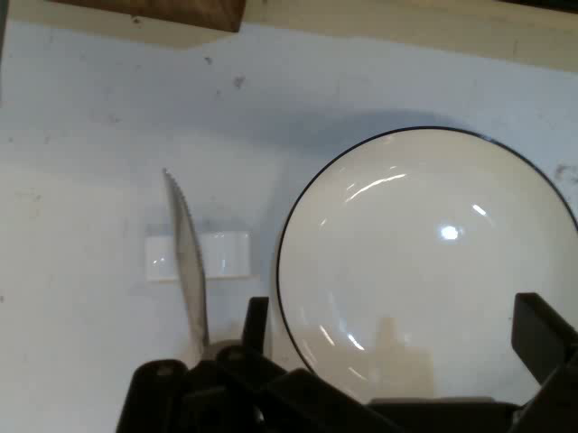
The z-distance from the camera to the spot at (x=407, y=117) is 37.3 centimetres.
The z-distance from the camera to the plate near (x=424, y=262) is 36.0 centimetres.
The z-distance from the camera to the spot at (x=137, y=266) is 38.7 centimetres.
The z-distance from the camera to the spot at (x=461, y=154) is 35.2 centimetres.
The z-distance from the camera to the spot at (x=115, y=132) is 40.0 centimetres.
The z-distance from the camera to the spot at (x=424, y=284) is 35.9 centimetres.
